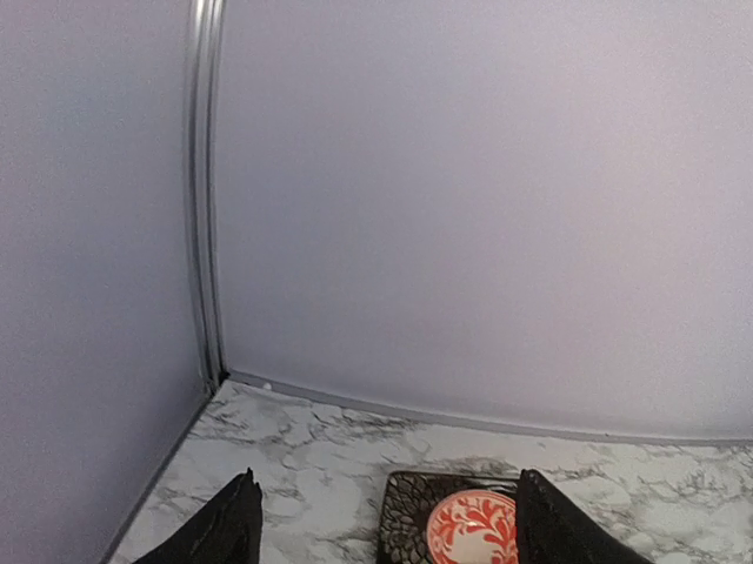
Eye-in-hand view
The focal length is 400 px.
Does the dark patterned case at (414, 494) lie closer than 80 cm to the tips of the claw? Yes
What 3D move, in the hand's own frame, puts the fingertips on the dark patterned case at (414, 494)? 3.3 cm to the right / 28.7 cm down / 20.9 cm forward
